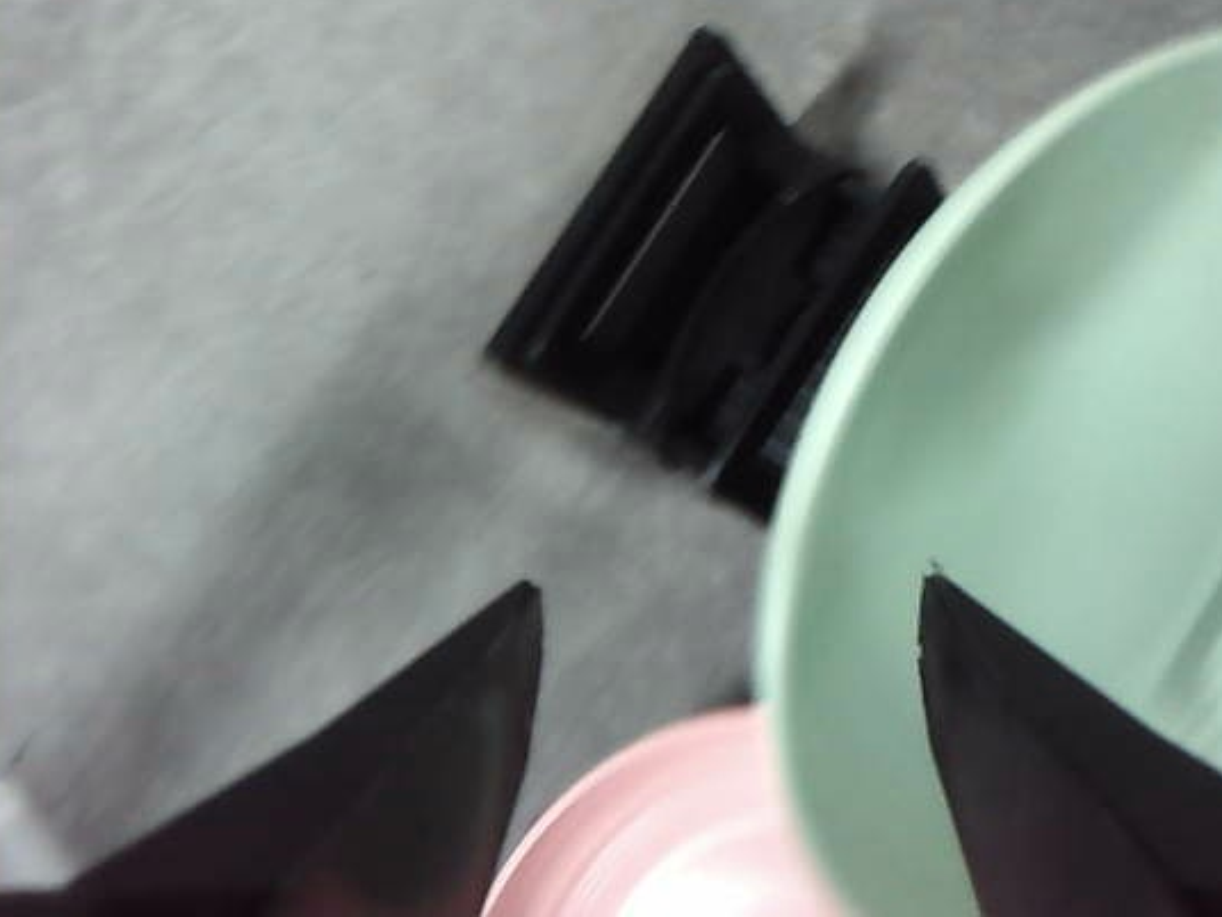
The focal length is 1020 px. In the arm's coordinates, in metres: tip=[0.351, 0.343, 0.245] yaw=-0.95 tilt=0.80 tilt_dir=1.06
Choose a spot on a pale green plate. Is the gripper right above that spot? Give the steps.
Pale green plate: at (1129, 398)
Going straight down, the gripper lands at: (1004, 684)
Offset right in the image ≈ 0.045 m
Offset up in the image ≈ 0.059 m
Image right, in the arm's axes = (cos(yaw), sin(yaw)) = (cos(-0.95), sin(-0.95)) = (0.582, -0.813)
Image up, in the arm's axes = (-sin(yaw), cos(yaw)) = (0.813, 0.582)
Move = offset right × image right + offset up × image up = 0.045 × (0.582, -0.813) + 0.059 × (0.813, 0.582) = (0.074, -0.002) m
New position = tip + move = (0.351, 0.343) + (0.074, -0.002) = (0.425, 0.341) m
Distance to move = √(0.074² + (-0.002)²) = 0.074 m
Lined up (within 0.02 m)? 0.074 ≥ 0.02, so no
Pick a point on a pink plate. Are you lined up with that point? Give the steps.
Pink plate: at (678, 831)
Going straight down, the gripper lands at: (1004, 684)
Offset right in the image ≈ -0.101 m
Offset up in the image ≈ -0.043 m
Image right, in the arm's axes = (cos(yaw), sin(yaw)) = (cos(-0.95), sin(-0.95)) = (0.582, -0.813)
Image up, in the arm's axes = (-sin(yaw), cos(yaw)) = (0.813, 0.582)
Move = offset right × image right + offset up × image up = -0.101 × (0.582, -0.813) + (-0.043) × (0.813, 0.582) = (-0.094, 0.057) m
New position = tip + move = (0.351, 0.343) + (-0.094, 0.057) = (0.257, 0.400) m
Distance to move = √((-0.094)² + 0.057²) = 0.110 m
Lined up (within 0.02 m)? 0.110 ≥ 0.02, so no
